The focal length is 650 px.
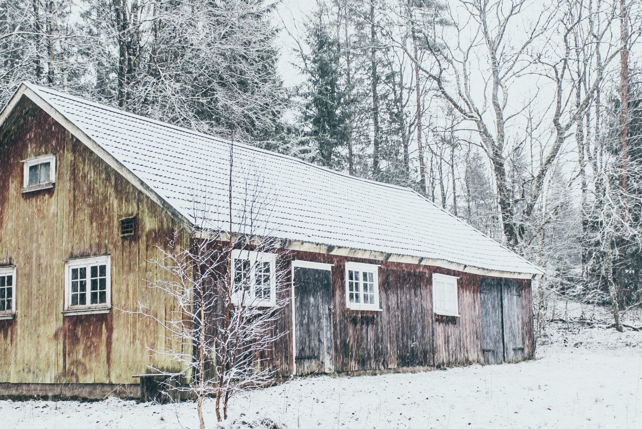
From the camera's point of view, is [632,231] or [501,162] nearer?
[632,231]

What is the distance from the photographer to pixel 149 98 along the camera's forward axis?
23.3 meters

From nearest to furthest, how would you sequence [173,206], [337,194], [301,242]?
1. [173,206]
2. [301,242]
3. [337,194]

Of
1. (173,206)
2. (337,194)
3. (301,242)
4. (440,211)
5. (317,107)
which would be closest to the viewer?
(173,206)

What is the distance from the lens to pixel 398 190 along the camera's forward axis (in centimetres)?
2280

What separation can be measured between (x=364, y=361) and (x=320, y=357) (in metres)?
1.50

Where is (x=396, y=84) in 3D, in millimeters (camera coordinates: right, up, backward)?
(4101, 6960, -35772)

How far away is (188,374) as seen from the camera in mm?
11318

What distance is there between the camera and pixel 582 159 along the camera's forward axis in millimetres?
26151

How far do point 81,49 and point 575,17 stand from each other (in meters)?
18.6

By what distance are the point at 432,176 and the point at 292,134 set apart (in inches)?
400

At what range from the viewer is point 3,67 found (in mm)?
26191

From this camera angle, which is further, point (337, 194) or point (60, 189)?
point (337, 194)

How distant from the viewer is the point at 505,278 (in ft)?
68.5

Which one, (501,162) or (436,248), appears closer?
(436,248)

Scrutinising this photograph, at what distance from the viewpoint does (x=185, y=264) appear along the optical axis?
37.3 ft

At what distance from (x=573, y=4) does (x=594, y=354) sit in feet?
42.6

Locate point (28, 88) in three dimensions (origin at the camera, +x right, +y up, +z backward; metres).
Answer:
(-6.36, 2.72, -14.51)

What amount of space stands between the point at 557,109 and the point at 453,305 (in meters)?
10.4

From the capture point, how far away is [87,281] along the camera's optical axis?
43.2ft

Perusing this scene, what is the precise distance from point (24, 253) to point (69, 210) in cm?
160

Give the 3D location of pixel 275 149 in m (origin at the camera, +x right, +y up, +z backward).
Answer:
(-1.93, 2.74, -28.14)

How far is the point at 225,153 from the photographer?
16.4 m
